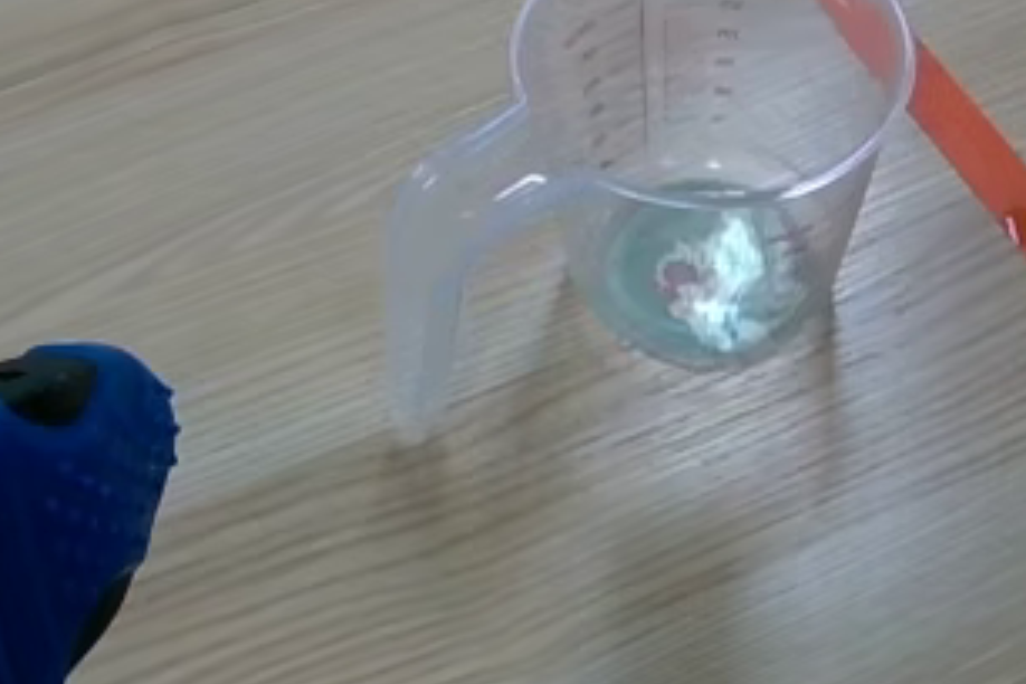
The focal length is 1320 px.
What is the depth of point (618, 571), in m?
0.330
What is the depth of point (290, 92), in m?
0.425
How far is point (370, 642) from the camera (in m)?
0.323
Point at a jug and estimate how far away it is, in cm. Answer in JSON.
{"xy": [695, 119], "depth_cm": 37.7}
